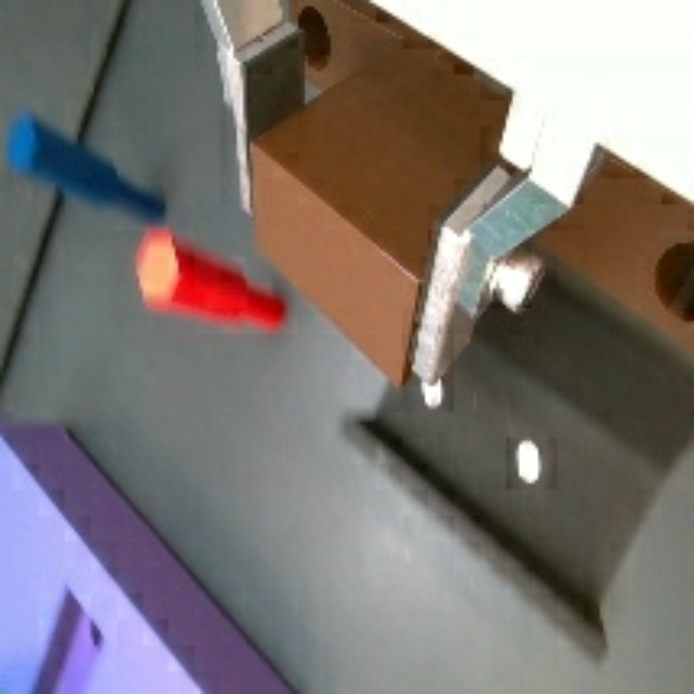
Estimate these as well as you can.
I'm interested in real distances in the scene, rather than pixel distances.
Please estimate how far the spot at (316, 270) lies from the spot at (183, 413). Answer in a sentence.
The direct distance between the spot at (316, 270) and the spot at (183, 413) works out to 20.0 cm.

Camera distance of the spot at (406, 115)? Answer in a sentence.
The z-distance from the camera to the spot at (406, 115) is 16.3 cm.

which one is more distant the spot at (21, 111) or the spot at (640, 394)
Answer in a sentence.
Between the spot at (21, 111) and the spot at (640, 394), the one lying at greater depth is the spot at (21, 111).

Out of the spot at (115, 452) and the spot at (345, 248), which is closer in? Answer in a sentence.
Of the spot at (345, 248) and the spot at (115, 452), the one nearer the lens is the spot at (345, 248).

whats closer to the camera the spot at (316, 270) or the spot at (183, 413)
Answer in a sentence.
Of the spot at (316, 270) and the spot at (183, 413), nearest the camera position is the spot at (316, 270).

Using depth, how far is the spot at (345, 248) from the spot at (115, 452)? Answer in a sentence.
The spot at (345, 248) and the spot at (115, 452) sit about 26.6 cm from each other.

